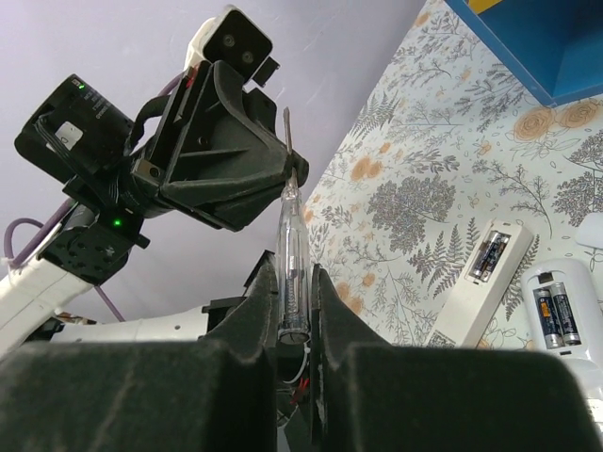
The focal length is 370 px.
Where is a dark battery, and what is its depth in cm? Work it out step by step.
Pixel: (558, 289)
Endpoints: (556, 283), (573, 344)
Apparent size = √((573 - 556)² + (344 - 283)²) = 63 px
True size ≈ 4.4 cm
Distance = focal length · true size / apparent size = 370 · 4.4 / 63 = 25.8 cm
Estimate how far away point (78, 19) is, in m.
0.55
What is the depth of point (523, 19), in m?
0.32
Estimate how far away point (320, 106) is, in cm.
70.8
